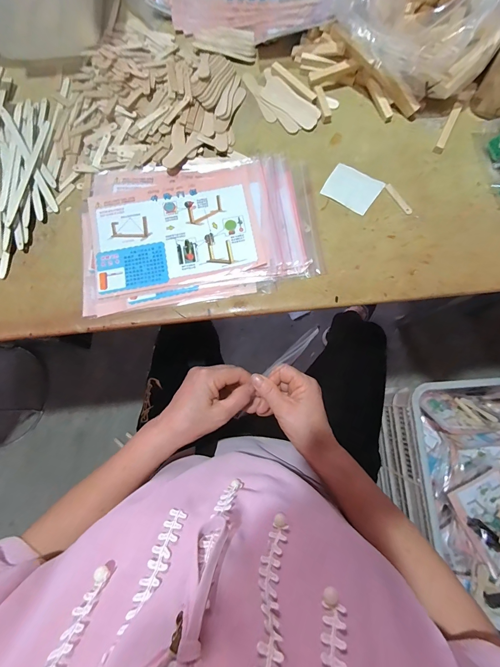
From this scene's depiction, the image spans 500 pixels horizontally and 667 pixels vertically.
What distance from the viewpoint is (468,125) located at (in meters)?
0.416

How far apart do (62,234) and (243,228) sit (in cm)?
23.8

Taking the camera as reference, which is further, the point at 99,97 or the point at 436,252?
the point at 99,97

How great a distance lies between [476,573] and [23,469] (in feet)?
4.462

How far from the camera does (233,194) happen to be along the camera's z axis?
15.91 inches

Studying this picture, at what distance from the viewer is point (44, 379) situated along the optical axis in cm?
116.0

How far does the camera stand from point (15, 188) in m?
0.402

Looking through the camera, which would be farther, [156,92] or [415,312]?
[415,312]

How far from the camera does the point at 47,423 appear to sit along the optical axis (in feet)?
3.505

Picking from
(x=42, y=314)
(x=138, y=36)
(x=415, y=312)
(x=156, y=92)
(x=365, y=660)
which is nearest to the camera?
(x=365, y=660)

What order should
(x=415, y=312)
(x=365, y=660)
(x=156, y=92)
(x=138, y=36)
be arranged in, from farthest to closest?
(x=415, y=312), (x=138, y=36), (x=156, y=92), (x=365, y=660)

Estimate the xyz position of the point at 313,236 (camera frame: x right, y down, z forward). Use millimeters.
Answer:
(80, -122, 392)

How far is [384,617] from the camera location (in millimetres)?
218

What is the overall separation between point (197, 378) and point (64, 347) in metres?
1.000

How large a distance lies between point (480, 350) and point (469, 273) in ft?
2.951

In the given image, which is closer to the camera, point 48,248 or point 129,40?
point 48,248

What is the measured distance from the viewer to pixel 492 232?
387mm

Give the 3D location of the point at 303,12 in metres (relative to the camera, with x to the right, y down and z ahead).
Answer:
(0.080, -0.483, 0.470)

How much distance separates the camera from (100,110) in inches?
16.69

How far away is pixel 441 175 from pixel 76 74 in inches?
21.14

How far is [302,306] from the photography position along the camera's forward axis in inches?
14.75

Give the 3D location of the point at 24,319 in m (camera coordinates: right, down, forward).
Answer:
(-0.266, -0.017, 0.369)

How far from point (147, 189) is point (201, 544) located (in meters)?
0.399
